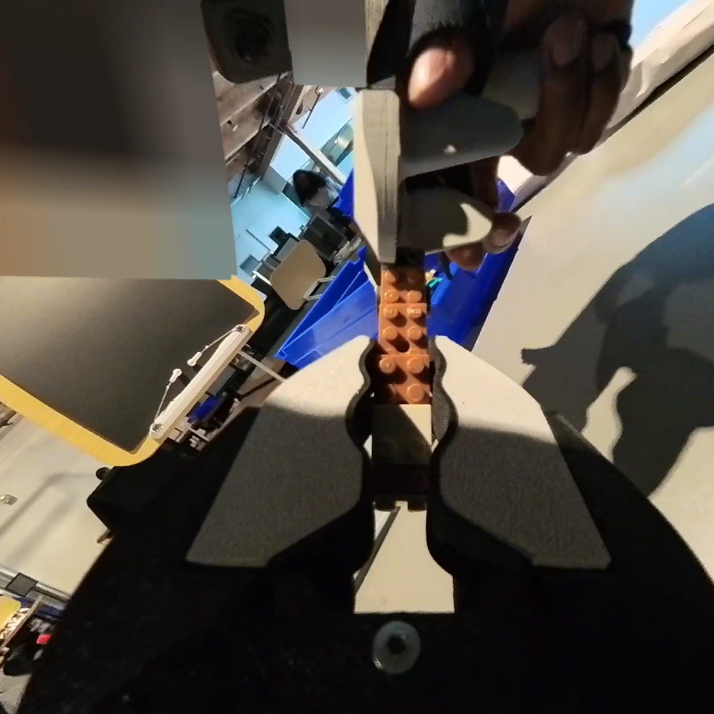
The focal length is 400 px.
Input: Is it the spot at pixel <448, 367> or the spot at pixel <677, 99> that's closer to the camera?
Output: I'd say the spot at pixel <448, 367>.
Input: Which one is deeper in the image, the spot at pixel <235, 387> or the spot at pixel <597, 500>?
Output: The spot at pixel <235, 387> is deeper.
Input: Which is closer to the camera if you compare the spot at pixel <315, 475> and the spot at pixel <706, 462>?
Output: It looks like the spot at pixel <315, 475> is nearer.
Input: Quick one: depth of the spot at pixel <328, 427>?
Output: Estimated at 3.5 in.
Input: how far apart the spot at pixel <597, 500> and the spot at pixel <448, 367>
Output: My estimate is 1.9 in.
Input: Report the point-to-point distance between the spot at pixel <677, 99> and the spot at pixel <706, 462>.
Output: Somewhere around 14.7 in.
Input: How far is it from the spot at pixel <235, 387> over to the spot at pixel <315, 475>?
Output: About 103.6 in.
